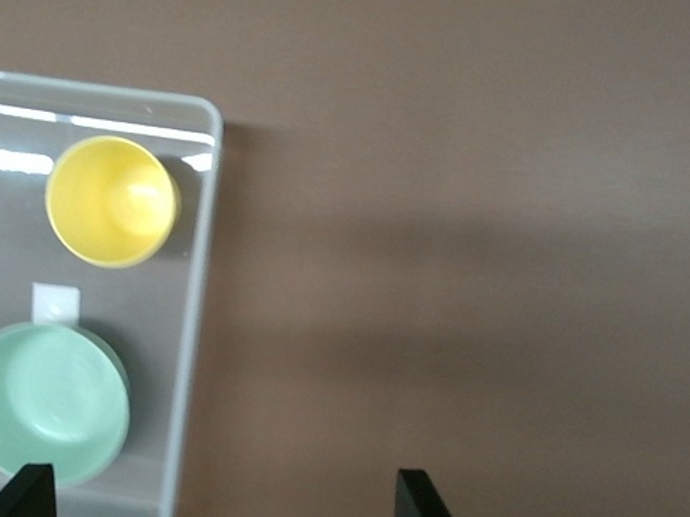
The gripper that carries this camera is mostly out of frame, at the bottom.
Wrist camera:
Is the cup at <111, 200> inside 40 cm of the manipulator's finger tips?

yes

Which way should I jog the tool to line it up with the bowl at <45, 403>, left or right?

left

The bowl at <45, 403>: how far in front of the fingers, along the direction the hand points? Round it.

about 0.28 m

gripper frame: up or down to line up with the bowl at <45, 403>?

down

